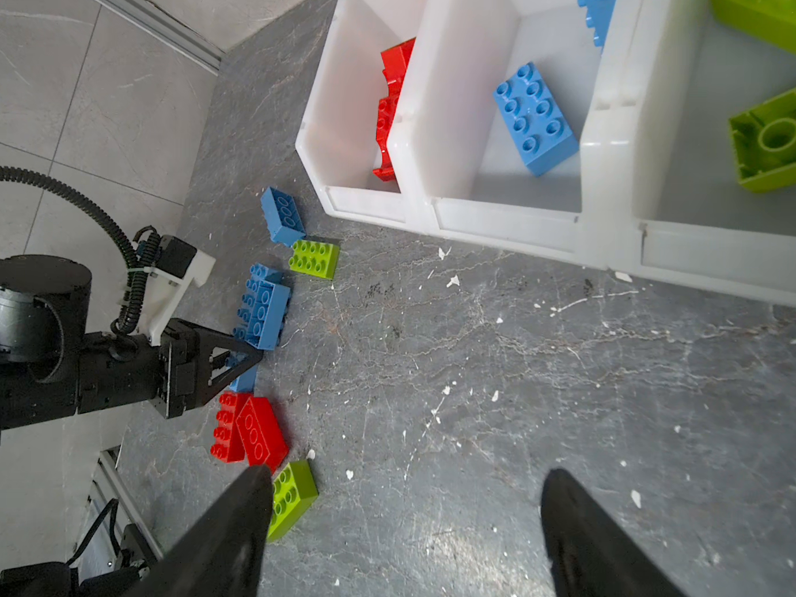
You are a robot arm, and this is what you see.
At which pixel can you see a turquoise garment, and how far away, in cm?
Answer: turquoise garment not found
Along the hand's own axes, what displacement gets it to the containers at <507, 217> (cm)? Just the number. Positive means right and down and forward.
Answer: [+5.9, -1.0, +14.6]
